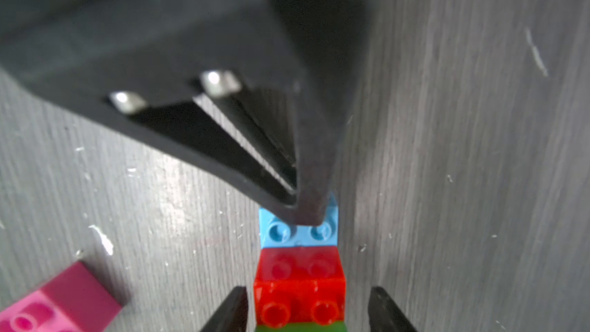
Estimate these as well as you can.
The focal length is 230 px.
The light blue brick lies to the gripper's left.
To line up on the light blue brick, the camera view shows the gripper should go up.
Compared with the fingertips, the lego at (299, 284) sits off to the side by 0.6 centimetres to the left.
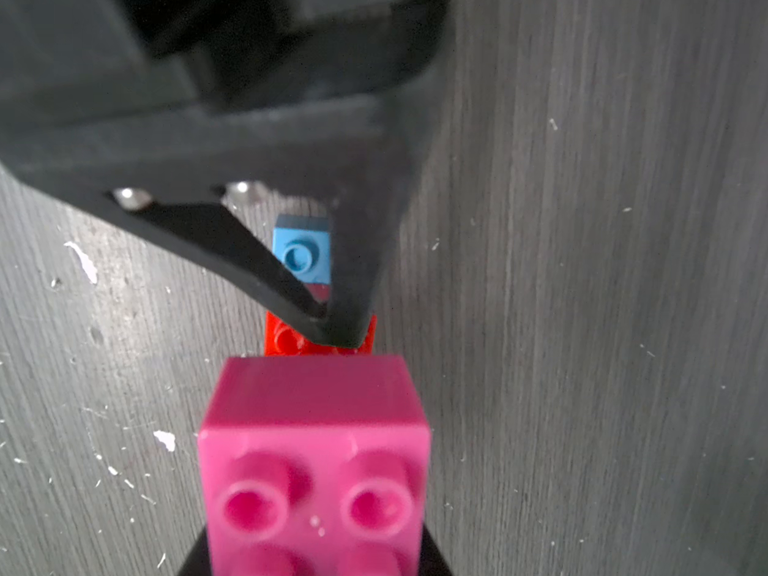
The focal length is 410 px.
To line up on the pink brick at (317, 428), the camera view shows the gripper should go up.
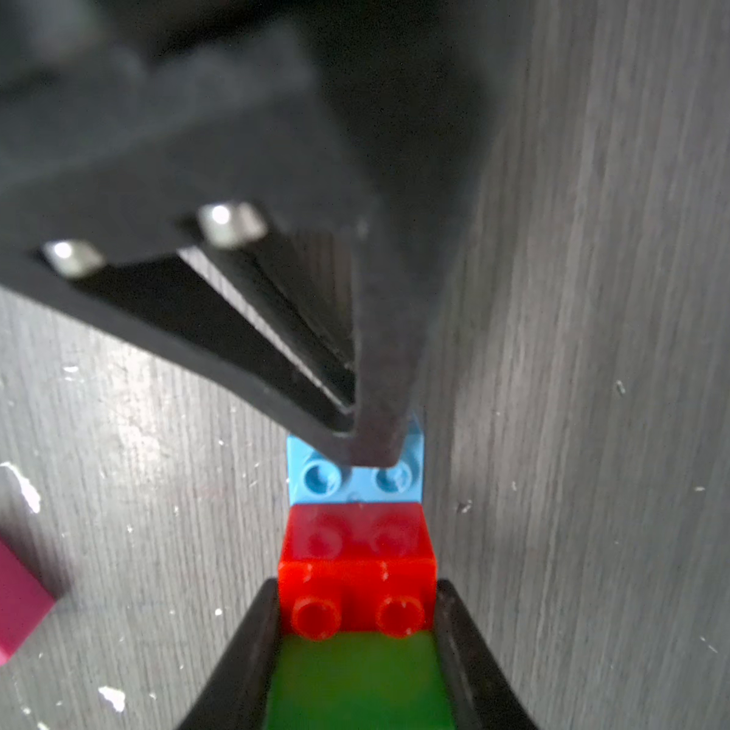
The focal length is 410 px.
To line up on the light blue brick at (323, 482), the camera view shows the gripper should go up.
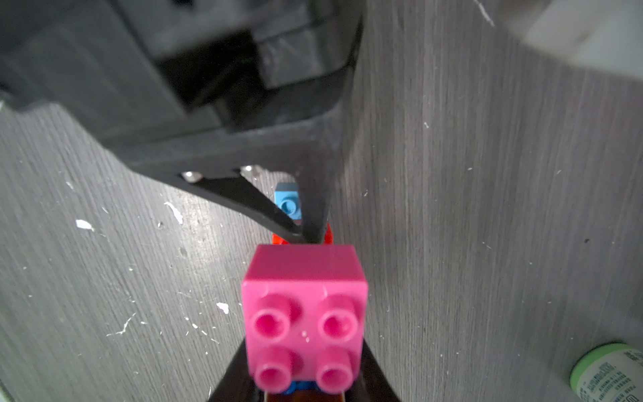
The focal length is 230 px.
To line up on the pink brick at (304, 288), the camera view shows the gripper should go up.
